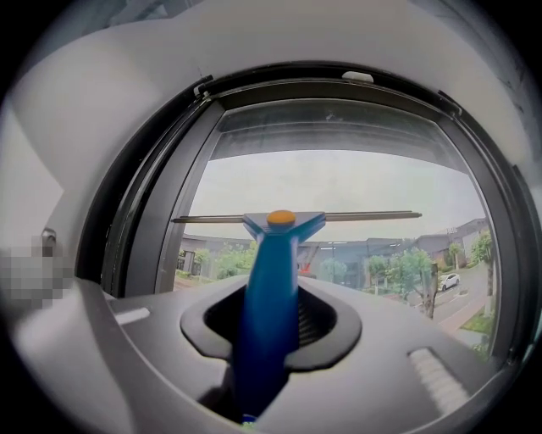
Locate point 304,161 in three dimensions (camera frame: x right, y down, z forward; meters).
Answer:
(0.058, -0.097, 0.219)

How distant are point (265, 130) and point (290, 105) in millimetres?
121

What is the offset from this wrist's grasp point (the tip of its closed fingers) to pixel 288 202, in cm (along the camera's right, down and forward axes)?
(3.1, -7.3, 9.1)

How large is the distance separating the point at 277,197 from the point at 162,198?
19.3 centimetres

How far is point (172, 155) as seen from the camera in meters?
0.183

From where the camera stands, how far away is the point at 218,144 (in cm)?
27.7

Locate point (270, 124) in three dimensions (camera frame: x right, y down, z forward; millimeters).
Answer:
(-6, -220, 271)

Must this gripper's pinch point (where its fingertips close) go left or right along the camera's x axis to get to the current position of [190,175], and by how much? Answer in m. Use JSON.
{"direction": "left", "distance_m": 0.161}

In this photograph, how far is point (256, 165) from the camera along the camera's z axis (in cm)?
23.4

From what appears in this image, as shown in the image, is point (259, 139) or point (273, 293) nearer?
point (273, 293)

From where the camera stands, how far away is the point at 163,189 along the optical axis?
0.571 feet

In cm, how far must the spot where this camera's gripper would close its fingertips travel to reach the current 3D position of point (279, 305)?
3.9

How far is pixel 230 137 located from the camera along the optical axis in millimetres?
279

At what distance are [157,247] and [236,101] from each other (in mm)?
418

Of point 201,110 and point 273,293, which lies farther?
point 201,110

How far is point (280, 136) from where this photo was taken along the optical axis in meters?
0.251

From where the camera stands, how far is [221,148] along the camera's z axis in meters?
0.269

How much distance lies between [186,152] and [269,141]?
17.3cm

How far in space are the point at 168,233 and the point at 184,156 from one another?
0.149 m

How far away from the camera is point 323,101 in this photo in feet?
0.884

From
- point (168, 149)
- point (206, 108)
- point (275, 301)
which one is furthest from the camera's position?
point (206, 108)

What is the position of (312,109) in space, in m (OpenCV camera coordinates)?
(0.103, -0.271, 0.266)

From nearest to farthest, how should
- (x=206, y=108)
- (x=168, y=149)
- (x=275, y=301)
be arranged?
(x=275, y=301) < (x=168, y=149) < (x=206, y=108)

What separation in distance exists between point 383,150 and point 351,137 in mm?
73

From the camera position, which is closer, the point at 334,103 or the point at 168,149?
the point at 168,149

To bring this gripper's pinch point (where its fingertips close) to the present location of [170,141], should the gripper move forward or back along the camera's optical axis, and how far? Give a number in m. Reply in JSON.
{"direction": "forward", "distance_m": 0.070}

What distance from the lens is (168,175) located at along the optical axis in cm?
18.0
